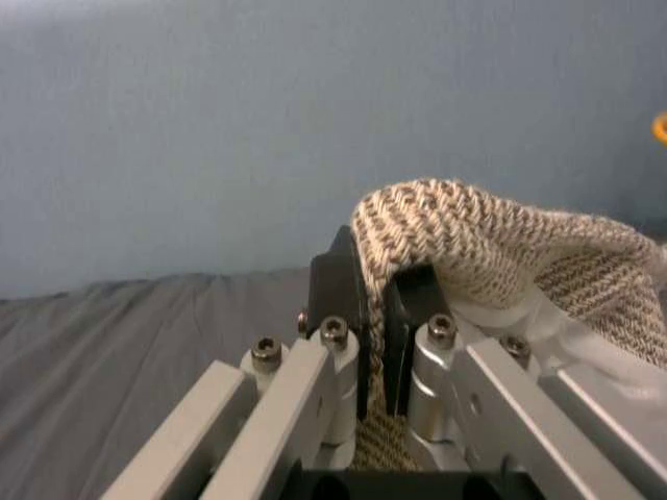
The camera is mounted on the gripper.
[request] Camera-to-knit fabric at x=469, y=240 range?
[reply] 11.4 centimetres
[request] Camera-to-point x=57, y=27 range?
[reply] 46.3 centimetres
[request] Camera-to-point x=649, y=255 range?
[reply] 13.8 centimetres
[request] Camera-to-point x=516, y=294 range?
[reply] 13.5 centimetres
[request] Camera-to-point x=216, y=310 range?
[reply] 50.2 centimetres
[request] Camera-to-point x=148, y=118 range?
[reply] 50.9 centimetres
